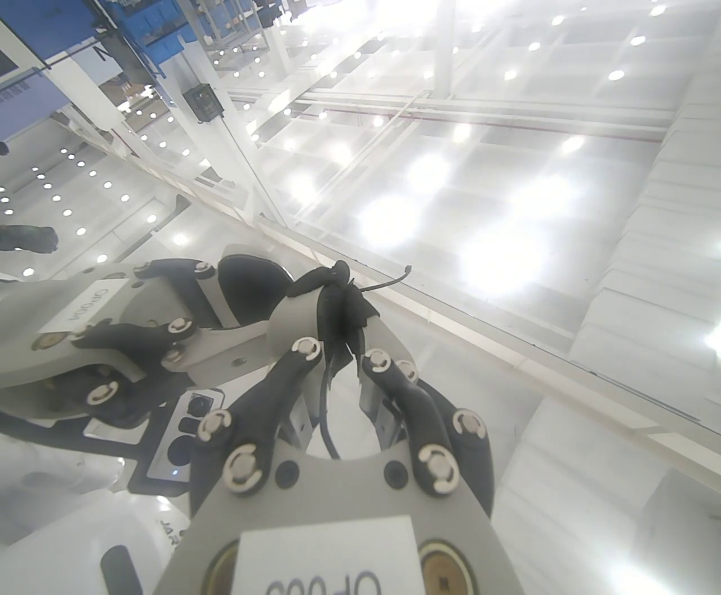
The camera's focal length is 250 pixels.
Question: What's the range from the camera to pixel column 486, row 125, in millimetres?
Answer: 3813

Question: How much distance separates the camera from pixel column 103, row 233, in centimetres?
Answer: 538.2

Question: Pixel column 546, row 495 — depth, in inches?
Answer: 84.6

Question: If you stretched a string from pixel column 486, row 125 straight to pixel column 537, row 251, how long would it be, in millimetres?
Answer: 2368

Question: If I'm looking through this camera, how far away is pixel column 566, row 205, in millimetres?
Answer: 2922

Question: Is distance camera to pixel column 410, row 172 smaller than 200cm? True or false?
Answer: false

